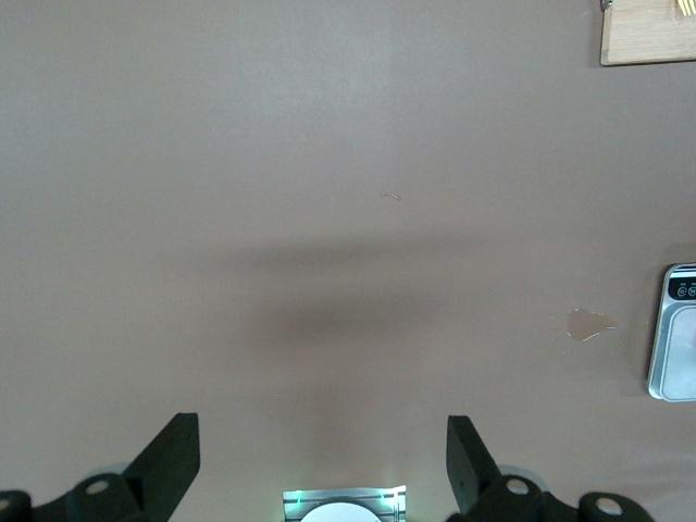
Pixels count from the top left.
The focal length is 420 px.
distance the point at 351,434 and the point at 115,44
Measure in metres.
0.60 m

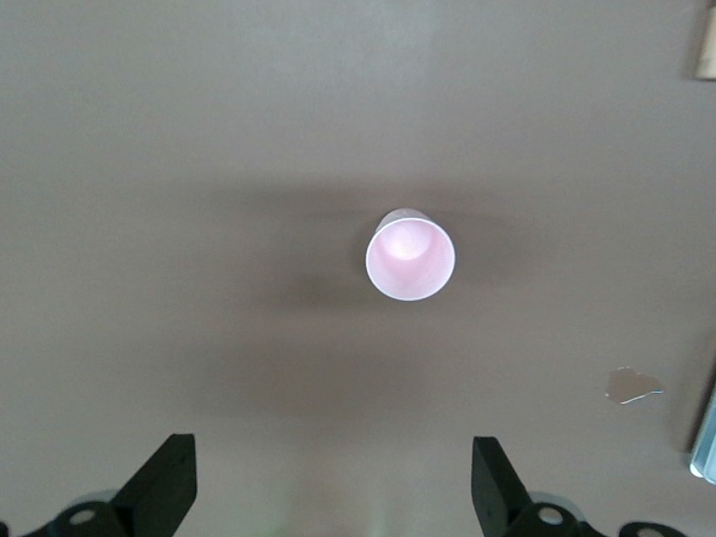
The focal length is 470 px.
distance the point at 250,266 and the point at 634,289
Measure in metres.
0.42 m

